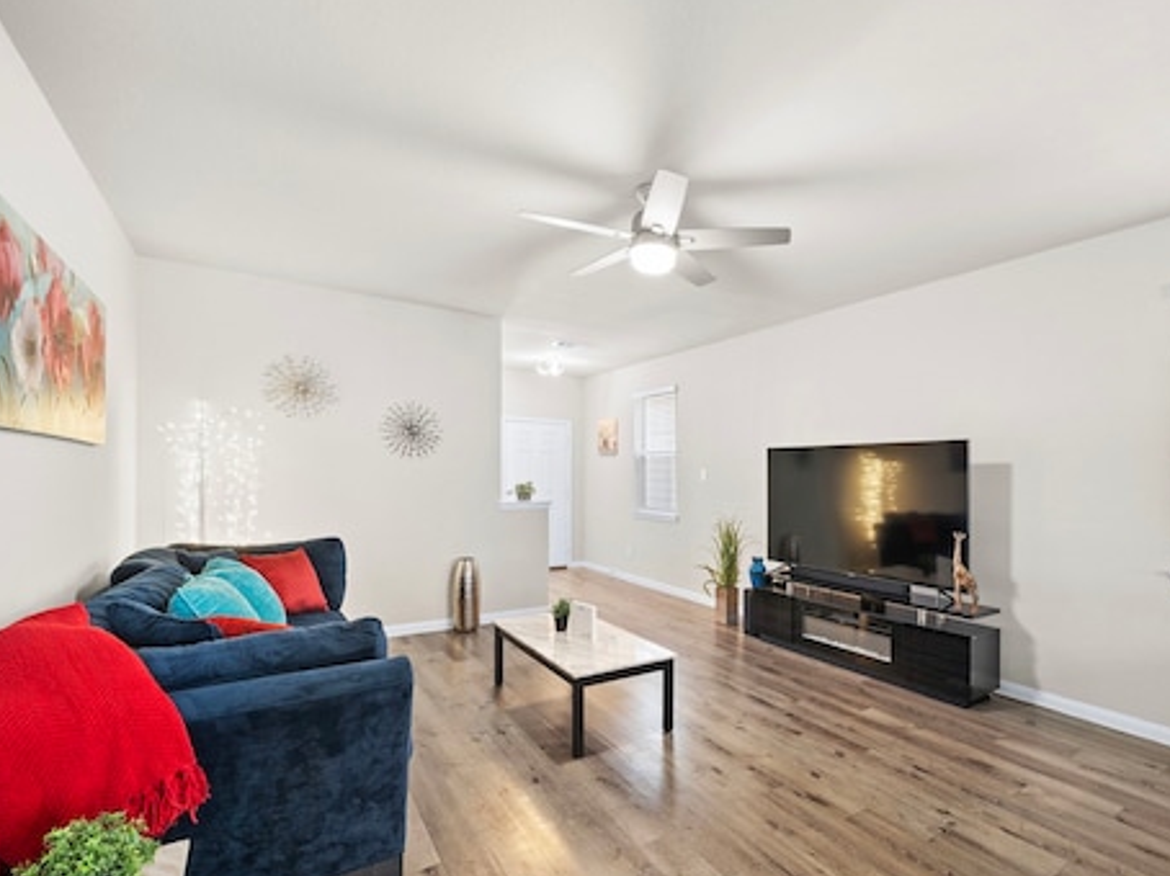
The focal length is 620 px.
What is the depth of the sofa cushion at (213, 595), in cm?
248.0
